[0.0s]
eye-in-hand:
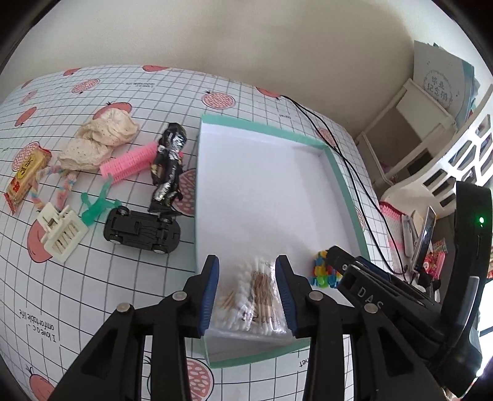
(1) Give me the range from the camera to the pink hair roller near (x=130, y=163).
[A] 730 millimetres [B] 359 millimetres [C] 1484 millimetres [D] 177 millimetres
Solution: D
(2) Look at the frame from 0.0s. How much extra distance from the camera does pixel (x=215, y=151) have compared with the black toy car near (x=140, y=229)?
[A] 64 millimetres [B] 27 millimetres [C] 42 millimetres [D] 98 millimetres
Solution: D
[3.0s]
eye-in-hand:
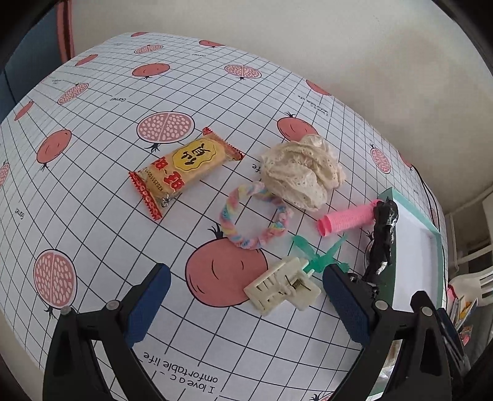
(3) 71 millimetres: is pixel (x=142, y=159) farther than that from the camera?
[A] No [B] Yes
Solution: B
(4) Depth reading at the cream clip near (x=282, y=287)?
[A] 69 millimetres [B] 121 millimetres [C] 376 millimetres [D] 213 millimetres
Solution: B
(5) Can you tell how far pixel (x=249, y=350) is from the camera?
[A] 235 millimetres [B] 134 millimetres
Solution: B
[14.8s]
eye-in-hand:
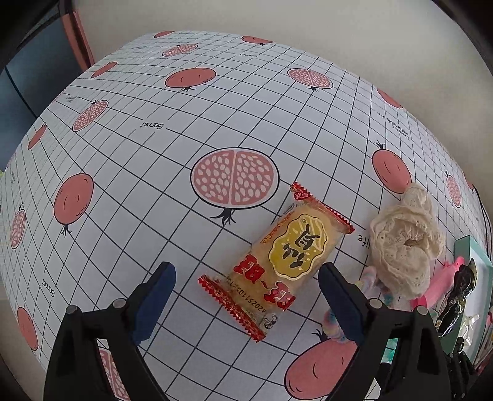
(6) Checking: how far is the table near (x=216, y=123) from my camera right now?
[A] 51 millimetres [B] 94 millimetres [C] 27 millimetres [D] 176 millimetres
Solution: D
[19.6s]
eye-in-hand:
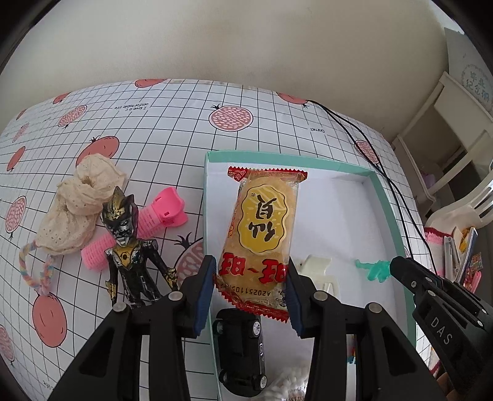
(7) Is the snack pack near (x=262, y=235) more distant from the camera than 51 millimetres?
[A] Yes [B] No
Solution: A
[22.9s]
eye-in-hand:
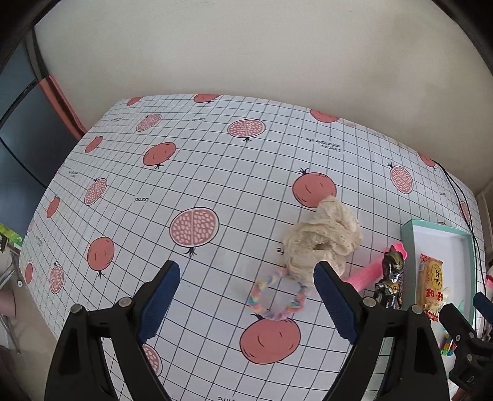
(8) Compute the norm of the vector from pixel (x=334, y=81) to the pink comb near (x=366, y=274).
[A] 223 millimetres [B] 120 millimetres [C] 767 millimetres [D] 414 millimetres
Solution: D
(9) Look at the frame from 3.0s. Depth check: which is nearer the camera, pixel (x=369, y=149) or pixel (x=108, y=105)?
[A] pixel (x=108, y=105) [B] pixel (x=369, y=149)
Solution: A
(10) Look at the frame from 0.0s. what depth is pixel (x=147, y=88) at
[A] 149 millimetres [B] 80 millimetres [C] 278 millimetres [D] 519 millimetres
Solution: C
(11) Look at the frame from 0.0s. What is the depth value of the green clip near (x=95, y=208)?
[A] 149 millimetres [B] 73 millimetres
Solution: A
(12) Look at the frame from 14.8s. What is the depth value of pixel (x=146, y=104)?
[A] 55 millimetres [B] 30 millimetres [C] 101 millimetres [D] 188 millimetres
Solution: D
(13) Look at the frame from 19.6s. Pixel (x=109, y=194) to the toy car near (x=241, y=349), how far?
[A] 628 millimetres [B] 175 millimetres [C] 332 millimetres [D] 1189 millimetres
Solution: B
